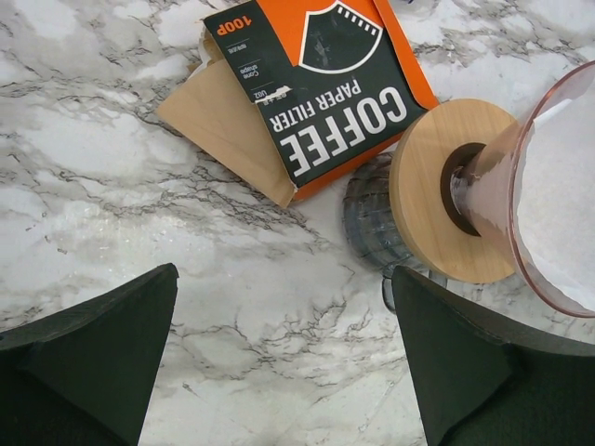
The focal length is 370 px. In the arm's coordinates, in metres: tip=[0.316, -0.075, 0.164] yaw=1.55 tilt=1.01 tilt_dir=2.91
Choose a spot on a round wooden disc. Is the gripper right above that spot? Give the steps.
Round wooden disc: pixel (457, 255)
Where the gripper would land: (235, 269)
Offset right in the image ≈ 0.122 m
Offset up in the image ≈ 0.010 m
Image right, in the arm's axes = (cos(yaw), sin(yaw)) = (cos(1.55), sin(1.55)) = (0.021, 1.000)
Image up, in the arm's axes = (-sin(yaw), cos(yaw)) = (-1.000, 0.021)
Move = offset right · image right + offset up · image up = 0.122 · (0.021, 1.000) + 0.010 · (-1.000, 0.021) = (-0.007, 0.122) m
New position = tip + move = (0.316, -0.075) + (-0.007, 0.122) = (0.309, 0.047) m
Length of the move = √((-0.007)² + 0.122²) = 0.122 m
Lined up (within 0.02 m)? 0.122 ≥ 0.02, so no
